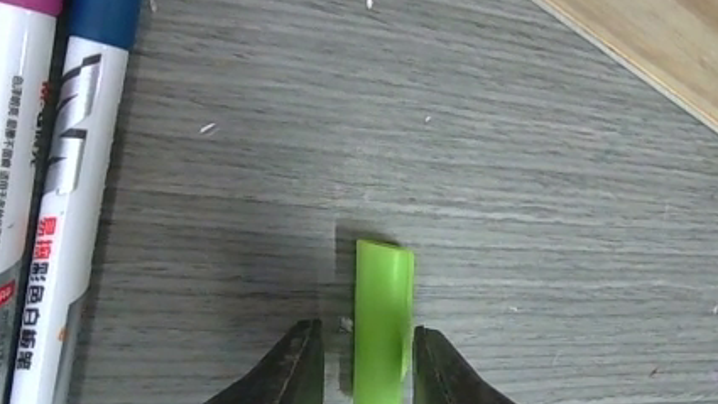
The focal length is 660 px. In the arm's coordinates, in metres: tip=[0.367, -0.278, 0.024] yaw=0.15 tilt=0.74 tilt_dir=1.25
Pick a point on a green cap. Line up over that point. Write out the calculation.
Green cap: at (382, 303)
Where the gripper would land: (363, 337)
Offset right in the image ≈ 0.003 m
Offset up in the image ≈ 0.009 m
Image right, in the arm's axes = (cos(yaw), sin(yaw)) = (cos(0.15), sin(0.15)) = (0.989, 0.149)
Image up, in the arm's axes = (-sin(yaw), cos(yaw)) = (-0.149, 0.989)
Move = offset right × image right + offset up × image up = 0.003 × (0.989, 0.149) + 0.009 × (-0.149, 0.989) = (0.002, 0.009) m
New position = tip + move = (0.367, -0.278) + (0.002, 0.009) = (0.369, -0.269) m
Distance to move = √(0.002² + 0.009²) = 0.009 m
Lined up already (within 0.02 m)? 0.009 < 0.02, so yes
